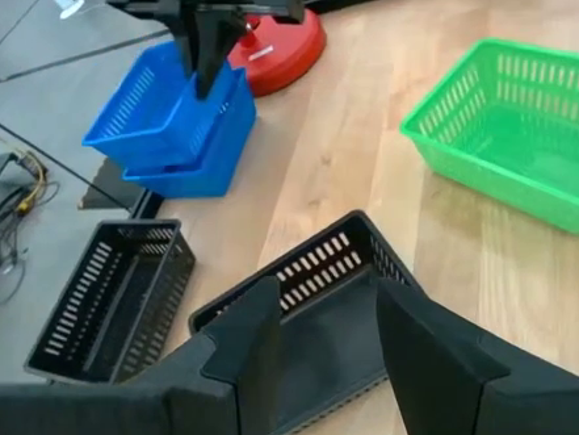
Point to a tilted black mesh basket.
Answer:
(321, 283)

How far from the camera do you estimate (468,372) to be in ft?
0.200

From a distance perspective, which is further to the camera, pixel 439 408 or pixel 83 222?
pixel 83 222

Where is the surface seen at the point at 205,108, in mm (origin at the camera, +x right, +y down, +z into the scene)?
(-82, -107, 420)

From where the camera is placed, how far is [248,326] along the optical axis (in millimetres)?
77

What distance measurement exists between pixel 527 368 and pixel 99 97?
3.067 metres

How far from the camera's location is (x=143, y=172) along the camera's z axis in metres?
0.452

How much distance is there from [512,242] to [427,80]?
20.2 centimetres

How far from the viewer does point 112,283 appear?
436 millimetres

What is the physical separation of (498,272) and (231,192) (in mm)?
273

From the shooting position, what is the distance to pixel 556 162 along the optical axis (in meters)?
0.321

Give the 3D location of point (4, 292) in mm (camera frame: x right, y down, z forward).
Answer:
(-1362, 358, 2016)

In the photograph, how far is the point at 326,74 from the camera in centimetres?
50.5

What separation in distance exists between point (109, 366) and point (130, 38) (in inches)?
123.60

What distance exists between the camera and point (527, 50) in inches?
12.64

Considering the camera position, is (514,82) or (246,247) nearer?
(514,82)

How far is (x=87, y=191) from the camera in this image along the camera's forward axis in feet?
7.207

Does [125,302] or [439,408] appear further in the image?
[125,302]
